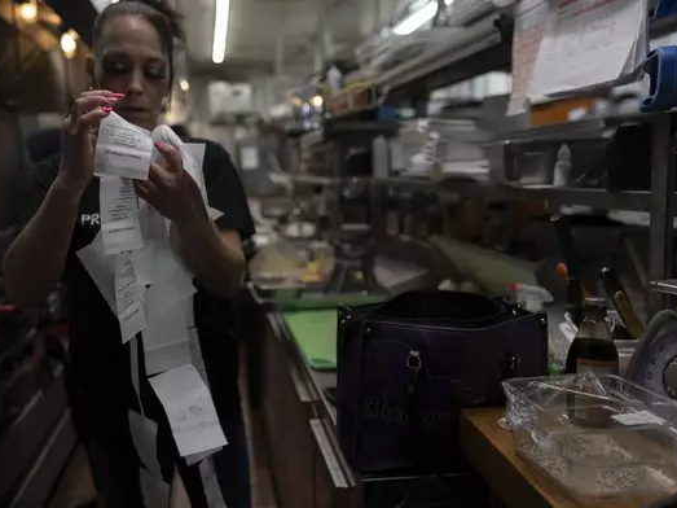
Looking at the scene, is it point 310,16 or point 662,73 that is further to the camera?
point 310,16

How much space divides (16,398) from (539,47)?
2.24 metres

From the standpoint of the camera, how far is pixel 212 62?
8480 mm

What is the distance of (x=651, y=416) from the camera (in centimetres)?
97

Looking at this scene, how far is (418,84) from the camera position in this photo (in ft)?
9.21

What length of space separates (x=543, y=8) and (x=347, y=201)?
1927mm

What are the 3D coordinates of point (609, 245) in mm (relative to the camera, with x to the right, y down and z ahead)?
(777, -24, 1962)

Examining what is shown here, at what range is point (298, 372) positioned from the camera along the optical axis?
6.86 feet

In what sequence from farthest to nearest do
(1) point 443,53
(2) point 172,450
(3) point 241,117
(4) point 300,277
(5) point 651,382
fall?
(3) point 241,117
(4) point 300,277
(1) point 443,53
(2) point 172,450
(5) point 651,382

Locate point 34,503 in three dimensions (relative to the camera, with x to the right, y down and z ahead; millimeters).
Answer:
(-1173, 961, 2564)

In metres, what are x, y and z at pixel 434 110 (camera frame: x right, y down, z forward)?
(0.56, -0.83, 3.94)

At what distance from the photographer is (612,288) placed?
1368 millimetres

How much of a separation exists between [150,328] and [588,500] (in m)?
0.85

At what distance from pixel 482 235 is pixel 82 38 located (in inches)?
62.9

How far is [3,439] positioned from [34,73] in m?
1.64

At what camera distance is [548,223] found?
2.26 meters

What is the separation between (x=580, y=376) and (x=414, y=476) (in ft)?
1.08

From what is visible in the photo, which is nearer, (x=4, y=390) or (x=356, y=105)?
(x=4, y=390)

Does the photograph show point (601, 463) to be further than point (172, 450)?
No

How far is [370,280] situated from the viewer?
2781mm

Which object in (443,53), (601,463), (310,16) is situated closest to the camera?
(601,463)

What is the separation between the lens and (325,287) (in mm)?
2777

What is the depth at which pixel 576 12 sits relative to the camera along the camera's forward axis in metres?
1.34
